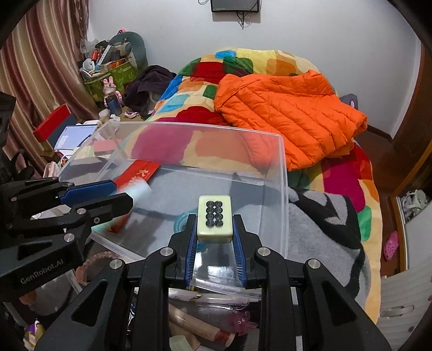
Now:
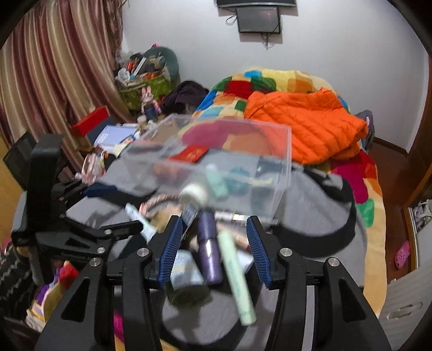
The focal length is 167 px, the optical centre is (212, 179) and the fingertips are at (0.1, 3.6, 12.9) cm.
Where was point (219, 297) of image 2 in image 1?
out of view
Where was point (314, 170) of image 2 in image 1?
[310, 193]
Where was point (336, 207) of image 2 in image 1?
[338, 251]
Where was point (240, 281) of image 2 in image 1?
out of view
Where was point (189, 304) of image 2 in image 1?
out of view
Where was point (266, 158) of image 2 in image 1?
[243, 178]
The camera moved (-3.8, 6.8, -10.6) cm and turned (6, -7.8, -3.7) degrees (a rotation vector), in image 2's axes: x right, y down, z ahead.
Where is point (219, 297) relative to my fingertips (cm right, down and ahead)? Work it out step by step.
Same point in image 1: out of view, so can't triangulate
Depth by eye ≈ 15.0 cm
Right of the camera ≈ 0.8 cm
Down from the camera ≈ 12.9 cm
From the fingertips = (right, down, depth) - fingertips = (0.8, 12.9, 15.0) - (0.1, 3.6, 12.9) = (0.7, 9.3, 2.1) cm
Between the fingers? no
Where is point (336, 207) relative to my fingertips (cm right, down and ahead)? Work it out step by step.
Same point in image 1: (338, 251)
Lens distortion: too large to triangulate
Depth by eye ≈ 21.1 cm
Right of the camera ≈ 19.9 cm
Down from the camera ≈ 4.6 cm
From the fingertips = (right, down, depth) - fingertips = (19.9, 4.6, 21.1) - (0.1, 3.6, 12.9) = (19.8, 1.0, 8.2) cm
Between the fingers? no
